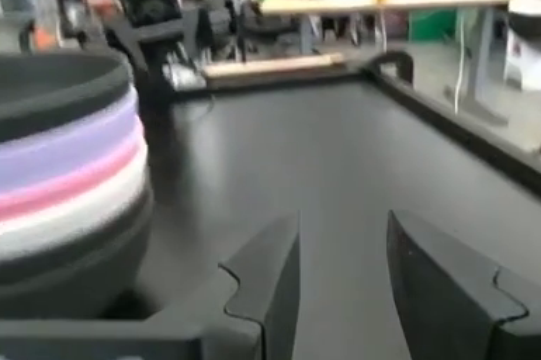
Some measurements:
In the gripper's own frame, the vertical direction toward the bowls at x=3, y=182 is down.
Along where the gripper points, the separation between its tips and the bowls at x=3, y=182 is 85 millimeters.
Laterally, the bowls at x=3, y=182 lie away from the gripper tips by 142 millimeters to the left.
